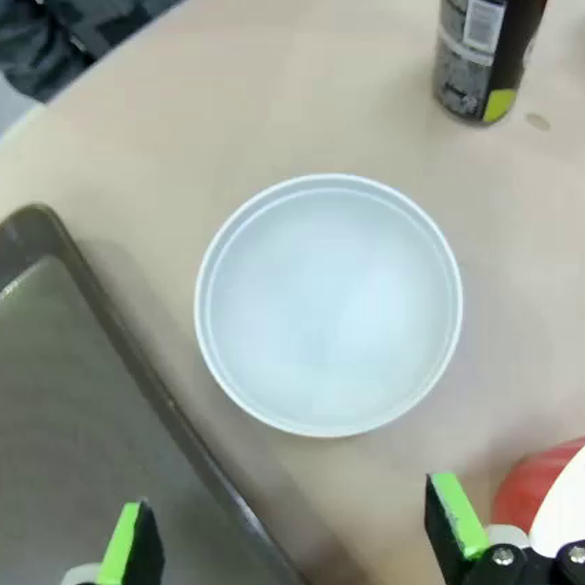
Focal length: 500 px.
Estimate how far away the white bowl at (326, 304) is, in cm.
24.7
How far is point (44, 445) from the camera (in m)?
0.244
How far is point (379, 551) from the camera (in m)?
0.226
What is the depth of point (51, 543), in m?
0.234
